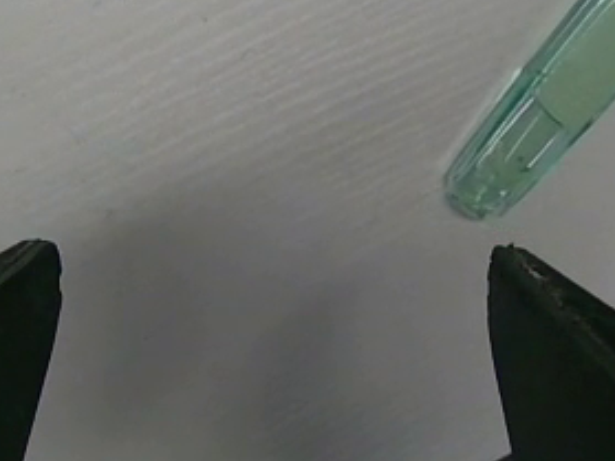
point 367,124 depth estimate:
24.9cm
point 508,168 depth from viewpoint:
25.1cm
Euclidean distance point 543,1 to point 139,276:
14.1cm
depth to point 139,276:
25.2cm
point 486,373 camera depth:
27.9cm
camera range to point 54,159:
23.9cm
